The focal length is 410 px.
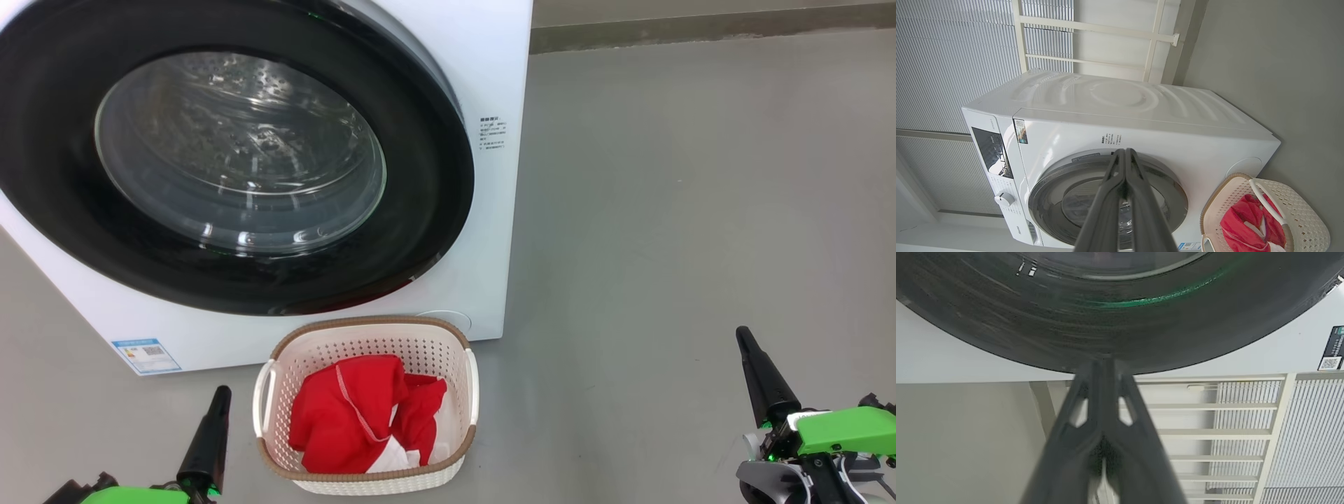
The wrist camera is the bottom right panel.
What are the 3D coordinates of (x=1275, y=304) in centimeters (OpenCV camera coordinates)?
(13.7, -6.5, 36.3)

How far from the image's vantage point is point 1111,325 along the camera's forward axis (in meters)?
0.397

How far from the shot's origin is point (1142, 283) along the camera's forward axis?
387mm

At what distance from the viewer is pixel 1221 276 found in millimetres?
365

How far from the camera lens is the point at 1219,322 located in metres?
0.383

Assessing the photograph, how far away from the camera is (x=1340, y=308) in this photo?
424 mm

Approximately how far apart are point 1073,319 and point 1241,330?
0.157 metres

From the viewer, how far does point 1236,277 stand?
0.362 metres

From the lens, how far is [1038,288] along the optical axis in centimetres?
38.3

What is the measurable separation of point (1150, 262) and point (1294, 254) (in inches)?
4.98

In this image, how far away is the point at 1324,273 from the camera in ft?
1.102

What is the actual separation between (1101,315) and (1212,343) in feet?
0.352

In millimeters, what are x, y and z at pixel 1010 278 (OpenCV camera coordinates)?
(-102, -92, 376)

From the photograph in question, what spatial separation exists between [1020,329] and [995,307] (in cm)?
3.3

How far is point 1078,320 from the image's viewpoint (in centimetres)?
39.4

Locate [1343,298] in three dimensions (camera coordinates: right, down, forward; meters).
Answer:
(0.224, -0.079, 0.413)
